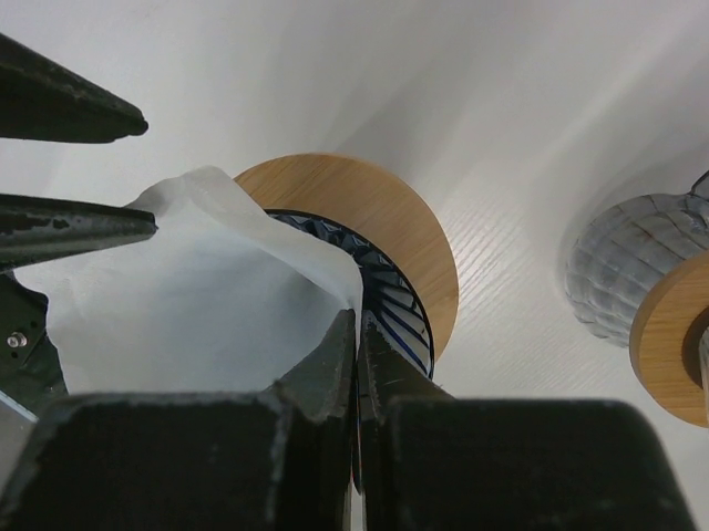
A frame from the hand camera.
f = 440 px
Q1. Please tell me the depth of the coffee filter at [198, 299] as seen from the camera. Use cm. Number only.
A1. 14.8

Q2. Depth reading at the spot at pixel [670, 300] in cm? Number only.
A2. 20.6

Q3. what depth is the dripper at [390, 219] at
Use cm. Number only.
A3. 17.3

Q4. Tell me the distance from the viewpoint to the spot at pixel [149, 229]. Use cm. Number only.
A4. 9.8

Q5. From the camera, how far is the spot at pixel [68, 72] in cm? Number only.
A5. 8.4

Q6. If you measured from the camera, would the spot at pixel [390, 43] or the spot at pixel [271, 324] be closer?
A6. spot at pixel [271, 324]

